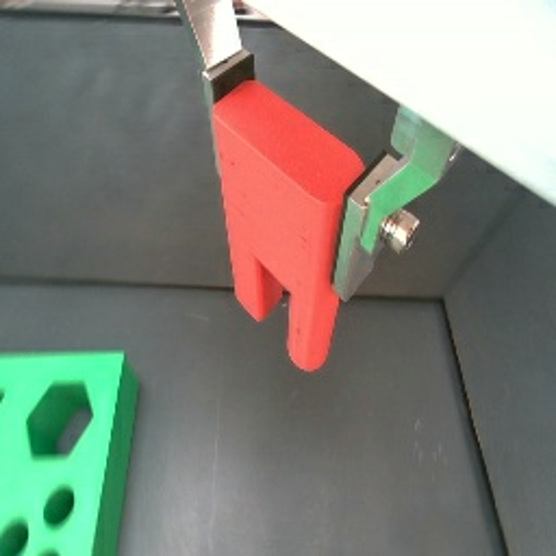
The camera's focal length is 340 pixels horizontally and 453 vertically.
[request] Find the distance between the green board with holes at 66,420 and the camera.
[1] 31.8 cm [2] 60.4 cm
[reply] [1]
